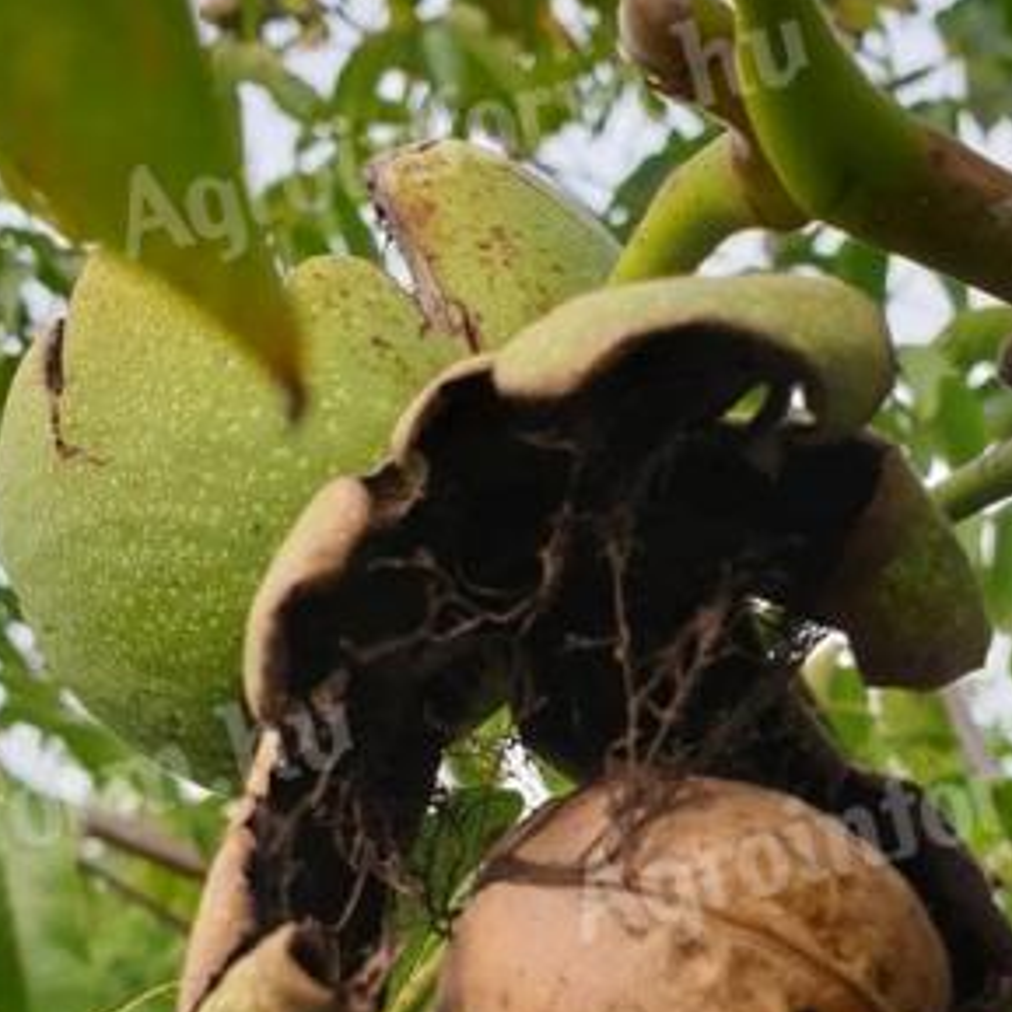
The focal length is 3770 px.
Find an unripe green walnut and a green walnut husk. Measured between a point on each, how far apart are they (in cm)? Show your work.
Unripe green walnut: at (225, 453), depth ≈ 29.2 cm
Green walnut husk: at (558, 635), depth ≈ 27.8 cm
Difference across the image ≈ 3.0 cm
Depth difference = 29.2 − 27.8 = 1.4 cm
Straight-line distance = √(difference across the image² + depth difference²) = √(3.0² + 1.4²) = 3.3 cm
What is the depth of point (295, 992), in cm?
24.1
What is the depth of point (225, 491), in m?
0.293
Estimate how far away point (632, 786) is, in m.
0.264
